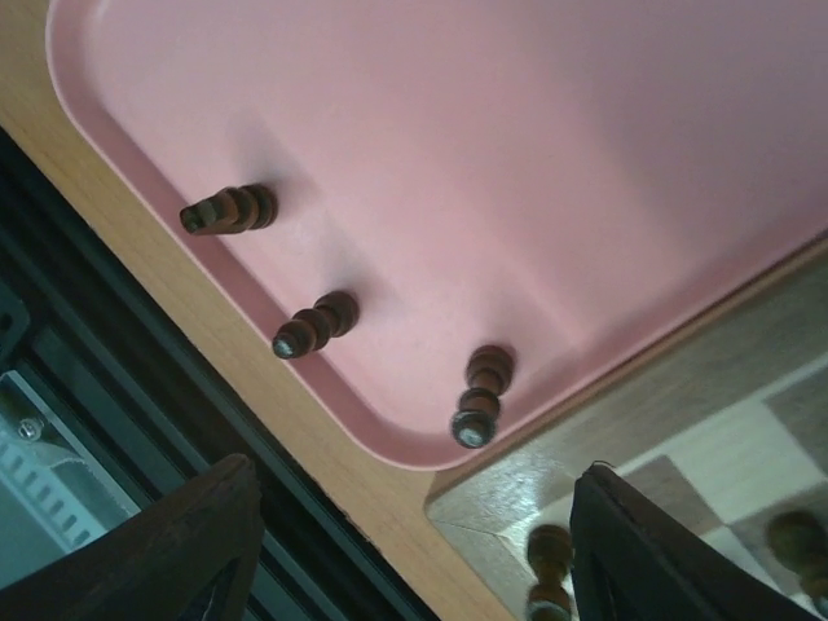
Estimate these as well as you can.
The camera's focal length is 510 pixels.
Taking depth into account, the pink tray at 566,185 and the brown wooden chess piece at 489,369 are 64 mm apart.
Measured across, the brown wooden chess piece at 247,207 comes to 15 mm.
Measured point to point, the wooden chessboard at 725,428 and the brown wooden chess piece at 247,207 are 164 mm apart.
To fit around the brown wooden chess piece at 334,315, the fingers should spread 13 mm.
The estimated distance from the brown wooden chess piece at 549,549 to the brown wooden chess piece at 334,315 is 106 mm.
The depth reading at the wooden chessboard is 146 mm.
